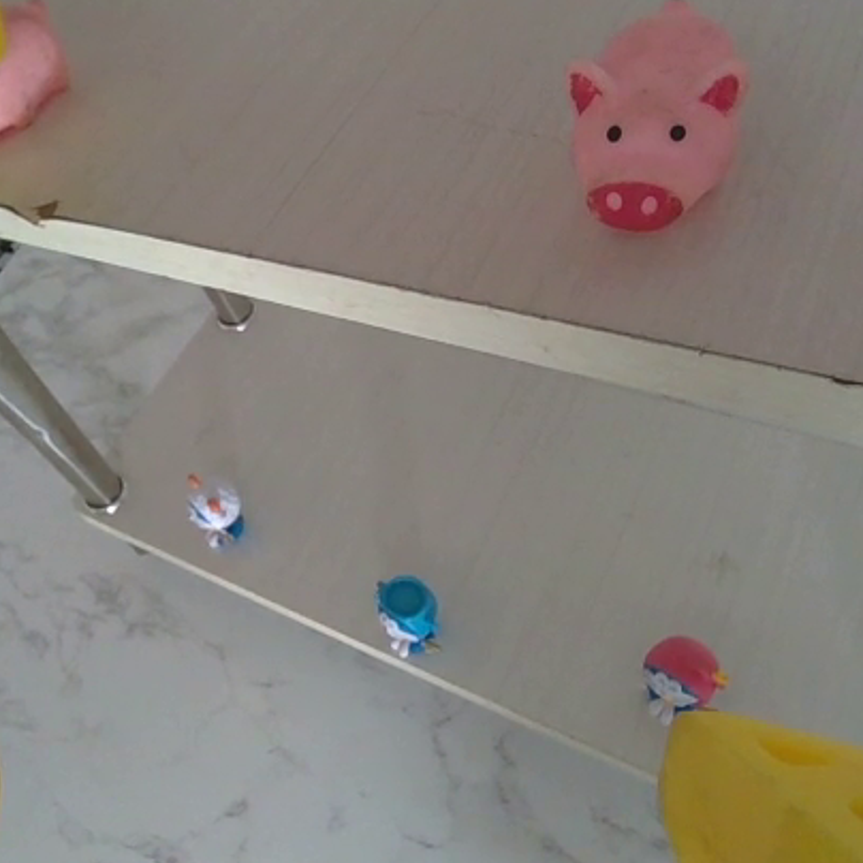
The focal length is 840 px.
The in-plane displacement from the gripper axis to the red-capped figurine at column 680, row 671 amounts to 146 mm right and 166 mm down.
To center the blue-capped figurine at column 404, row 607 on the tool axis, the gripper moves 36 mm right and 171 mm down.
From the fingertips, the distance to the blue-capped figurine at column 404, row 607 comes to 310 mm.
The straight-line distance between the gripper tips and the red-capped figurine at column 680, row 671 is 303 mm.
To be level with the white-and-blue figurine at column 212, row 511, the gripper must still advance 331 mm.
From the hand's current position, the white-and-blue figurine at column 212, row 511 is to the left.
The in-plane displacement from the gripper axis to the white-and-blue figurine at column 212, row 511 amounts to 64 mm left and 163 mm down.
